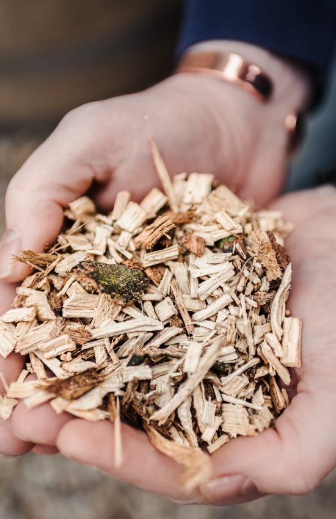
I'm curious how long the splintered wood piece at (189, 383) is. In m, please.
0.04 m
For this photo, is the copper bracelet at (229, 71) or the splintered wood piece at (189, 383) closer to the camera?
the splintered wood piece
